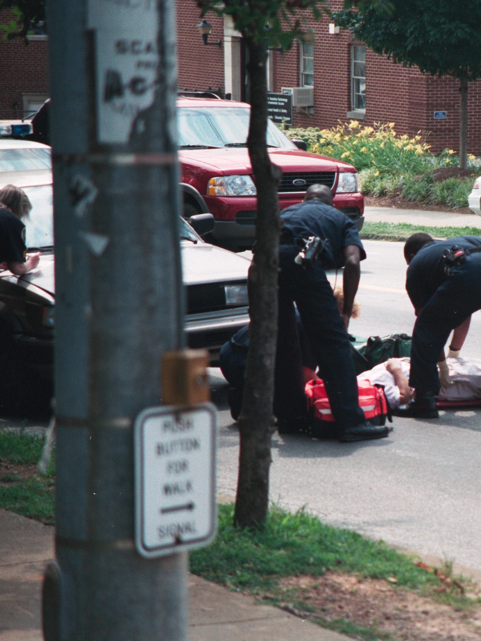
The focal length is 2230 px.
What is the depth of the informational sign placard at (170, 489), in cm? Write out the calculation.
Endpoints: (174, 406), (174, 553)
Real size ≈ 30.5 cm
Size in pixels = 553 − 406 = 147 px
Distance from the camera = focal length × real size / size in pixels = 2230 × 30.5 / 147 = 462.7 cm
